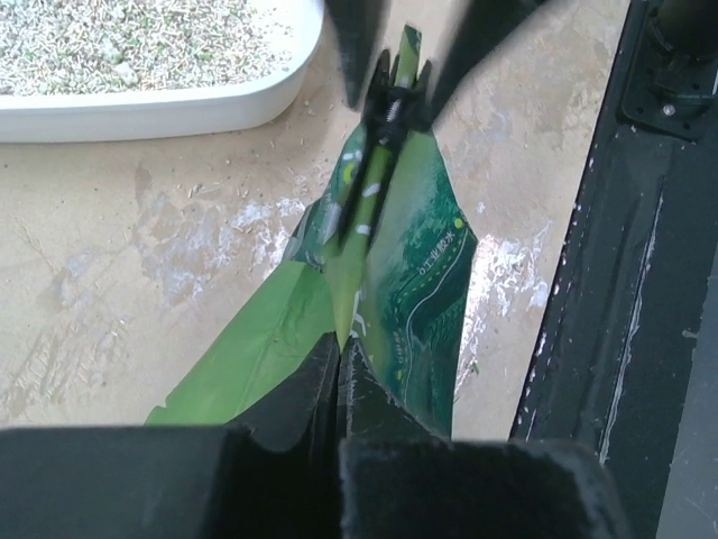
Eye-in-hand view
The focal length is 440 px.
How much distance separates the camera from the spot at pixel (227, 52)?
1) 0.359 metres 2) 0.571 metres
1
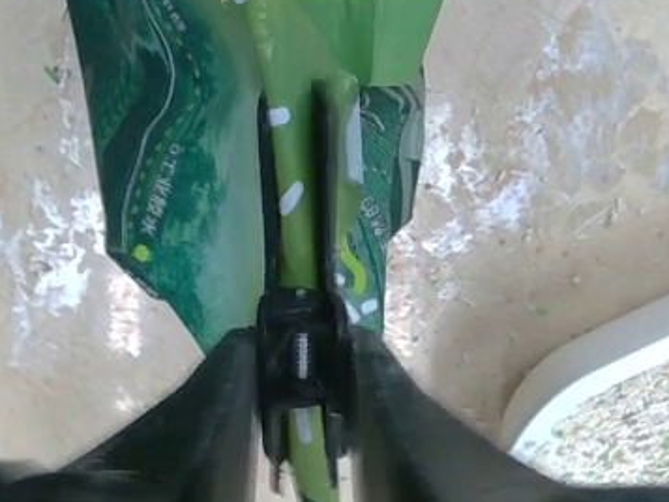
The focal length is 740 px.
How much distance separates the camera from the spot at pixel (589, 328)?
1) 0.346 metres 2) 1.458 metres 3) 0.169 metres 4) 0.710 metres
1
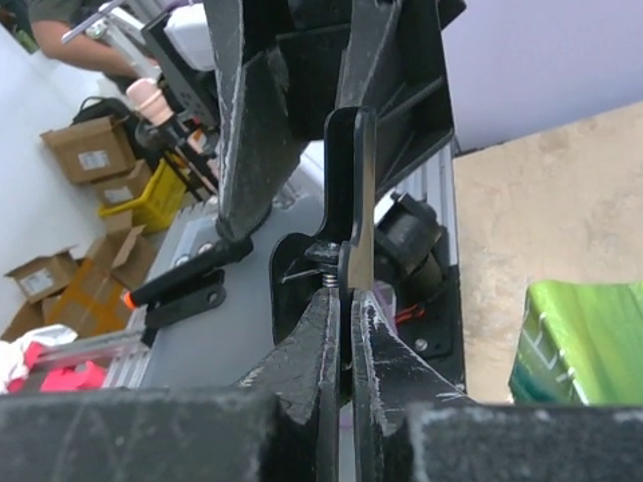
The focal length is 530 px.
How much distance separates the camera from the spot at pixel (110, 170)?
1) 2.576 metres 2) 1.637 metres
1
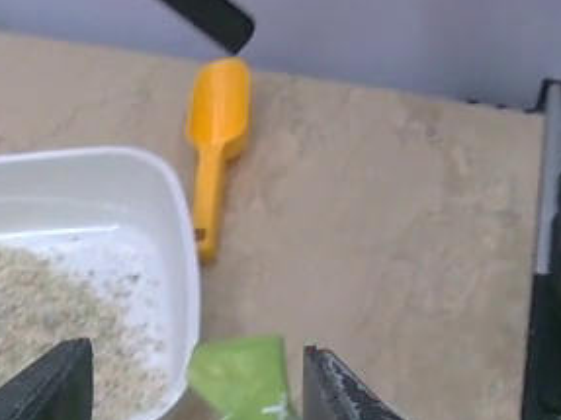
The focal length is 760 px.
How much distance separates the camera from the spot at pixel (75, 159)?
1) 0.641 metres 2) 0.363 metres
1
